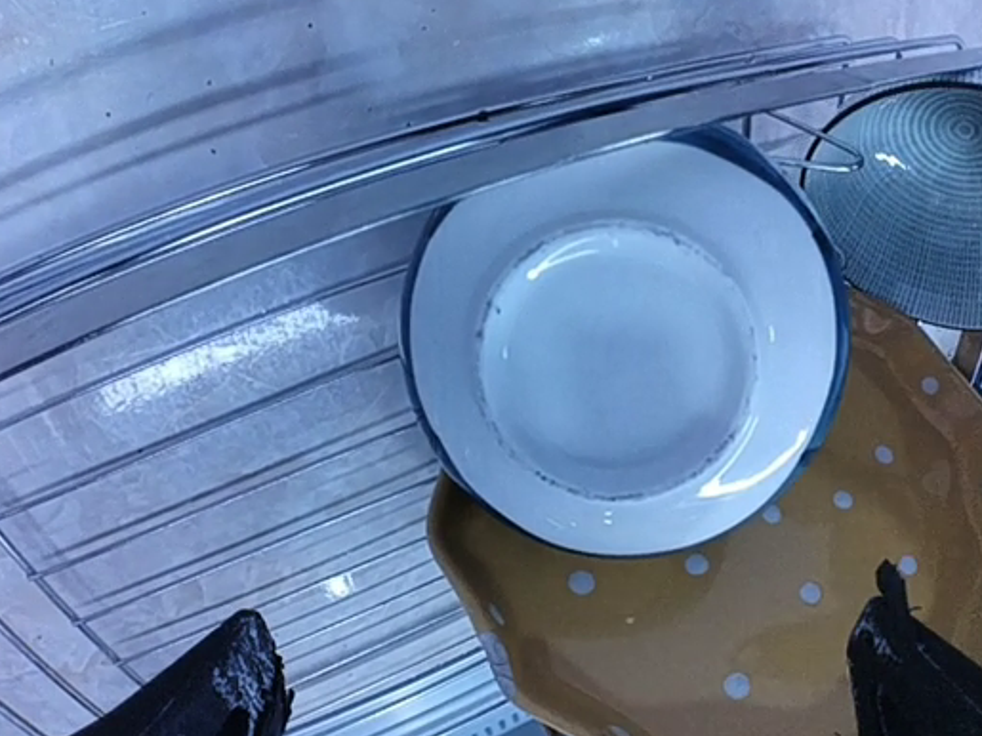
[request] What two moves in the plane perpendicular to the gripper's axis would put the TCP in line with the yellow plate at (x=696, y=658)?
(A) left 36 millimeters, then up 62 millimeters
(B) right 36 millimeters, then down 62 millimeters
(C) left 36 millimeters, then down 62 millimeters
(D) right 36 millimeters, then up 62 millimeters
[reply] (B) right 36 millimeters, then down 62 millimeters
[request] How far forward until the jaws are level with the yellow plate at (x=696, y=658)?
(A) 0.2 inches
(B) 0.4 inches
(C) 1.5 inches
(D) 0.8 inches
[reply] (C) 1.5 inches
